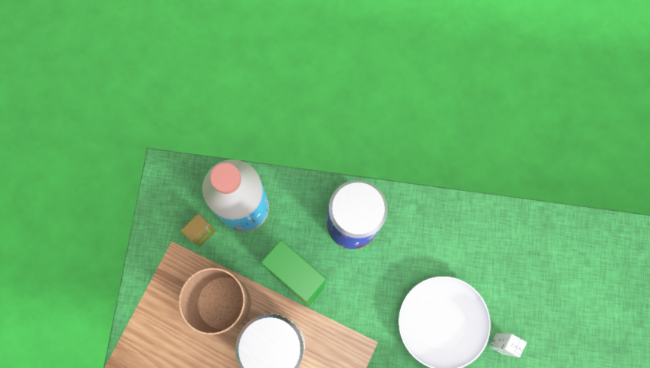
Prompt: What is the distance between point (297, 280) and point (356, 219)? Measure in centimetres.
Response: 11.4

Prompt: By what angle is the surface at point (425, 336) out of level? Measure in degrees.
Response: 1

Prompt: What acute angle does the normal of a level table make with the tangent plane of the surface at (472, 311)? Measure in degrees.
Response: 52

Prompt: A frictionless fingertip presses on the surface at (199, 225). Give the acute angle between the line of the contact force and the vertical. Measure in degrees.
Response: 0

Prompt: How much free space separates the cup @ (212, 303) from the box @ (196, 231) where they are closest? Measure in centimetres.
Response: 4.3

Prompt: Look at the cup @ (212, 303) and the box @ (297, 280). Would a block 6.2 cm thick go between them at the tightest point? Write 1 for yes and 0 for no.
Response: 0

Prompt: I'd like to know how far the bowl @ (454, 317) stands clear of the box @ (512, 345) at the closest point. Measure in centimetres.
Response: 1.2

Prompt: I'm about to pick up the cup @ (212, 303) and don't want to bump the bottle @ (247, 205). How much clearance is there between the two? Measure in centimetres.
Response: 5.6

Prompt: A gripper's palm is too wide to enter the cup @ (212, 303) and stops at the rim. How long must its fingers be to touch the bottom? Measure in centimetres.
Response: 9.6

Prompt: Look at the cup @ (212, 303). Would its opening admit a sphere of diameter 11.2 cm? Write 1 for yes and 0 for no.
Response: 0

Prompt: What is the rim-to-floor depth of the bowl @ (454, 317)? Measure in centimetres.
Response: 2.8

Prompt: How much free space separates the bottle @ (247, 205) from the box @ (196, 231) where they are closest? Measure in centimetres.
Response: 1.3

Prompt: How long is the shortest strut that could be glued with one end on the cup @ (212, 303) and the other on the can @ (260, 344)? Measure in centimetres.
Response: 0.9

